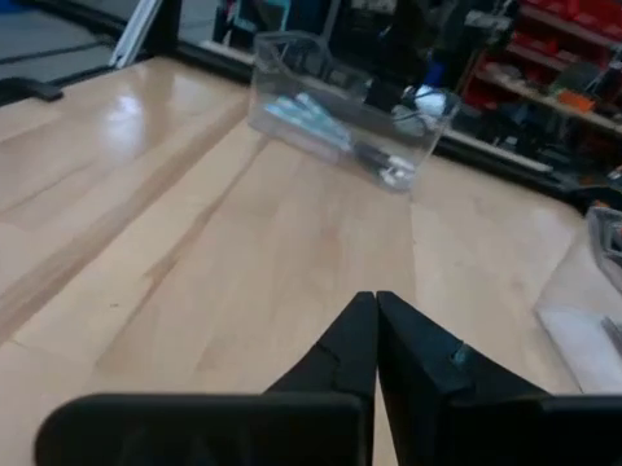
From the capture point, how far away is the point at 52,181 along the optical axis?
340 mm

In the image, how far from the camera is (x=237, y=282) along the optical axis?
31.0 centimetres

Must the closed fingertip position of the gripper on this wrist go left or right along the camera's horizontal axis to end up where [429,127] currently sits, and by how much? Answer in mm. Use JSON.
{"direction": "right", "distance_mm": 119}

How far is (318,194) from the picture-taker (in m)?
0.449

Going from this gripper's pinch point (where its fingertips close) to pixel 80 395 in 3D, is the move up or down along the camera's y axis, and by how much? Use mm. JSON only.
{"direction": "down", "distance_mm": 64}

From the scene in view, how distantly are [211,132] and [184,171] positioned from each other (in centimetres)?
10.3

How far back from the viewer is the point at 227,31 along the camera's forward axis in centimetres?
251.6

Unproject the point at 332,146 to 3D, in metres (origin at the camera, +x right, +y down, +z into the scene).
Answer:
(0.027, -0.106, 0.519)

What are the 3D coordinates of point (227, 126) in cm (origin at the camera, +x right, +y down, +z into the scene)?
(-10.2, -13.1, 52.3)

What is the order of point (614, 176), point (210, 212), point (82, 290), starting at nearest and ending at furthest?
point (82, 290)
point (210, 212)
point (614, 176)

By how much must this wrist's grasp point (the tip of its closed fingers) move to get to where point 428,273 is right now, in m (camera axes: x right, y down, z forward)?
(0.095, 0.019, 0.284)

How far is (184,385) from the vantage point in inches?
9.20

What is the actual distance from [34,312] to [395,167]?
387 mm

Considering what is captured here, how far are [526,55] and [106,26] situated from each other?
3.535 m

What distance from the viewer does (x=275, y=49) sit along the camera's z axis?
539mm

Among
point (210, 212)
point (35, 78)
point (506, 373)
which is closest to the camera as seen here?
point (506, 373)

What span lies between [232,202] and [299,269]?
98 mm

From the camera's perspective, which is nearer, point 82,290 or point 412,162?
point 82,290

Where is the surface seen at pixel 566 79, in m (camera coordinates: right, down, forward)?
(2.002, -1.202, 3.170)

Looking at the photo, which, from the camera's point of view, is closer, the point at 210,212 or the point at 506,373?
the point at 506,373

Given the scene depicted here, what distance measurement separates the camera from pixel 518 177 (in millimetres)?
671

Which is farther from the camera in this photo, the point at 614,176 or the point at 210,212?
the point at 614,176

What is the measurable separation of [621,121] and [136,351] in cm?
322.1

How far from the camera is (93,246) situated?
29.7 cm

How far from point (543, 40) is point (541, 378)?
3897 millimetres

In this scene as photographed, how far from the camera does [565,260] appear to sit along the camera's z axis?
37.1 centimetres

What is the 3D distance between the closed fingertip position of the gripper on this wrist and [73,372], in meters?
0.187
